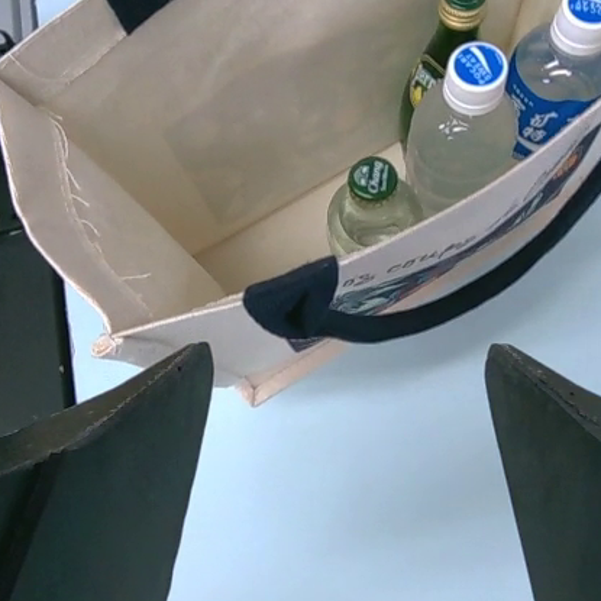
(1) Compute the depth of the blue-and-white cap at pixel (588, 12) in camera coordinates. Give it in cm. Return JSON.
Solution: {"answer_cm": 28}
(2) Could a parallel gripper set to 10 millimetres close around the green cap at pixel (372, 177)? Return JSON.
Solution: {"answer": false}
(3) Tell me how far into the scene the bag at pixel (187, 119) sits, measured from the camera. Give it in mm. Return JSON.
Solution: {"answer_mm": 341}
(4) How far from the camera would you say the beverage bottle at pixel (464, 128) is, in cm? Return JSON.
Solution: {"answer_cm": 31}
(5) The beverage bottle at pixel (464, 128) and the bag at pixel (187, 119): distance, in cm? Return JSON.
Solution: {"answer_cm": 16}
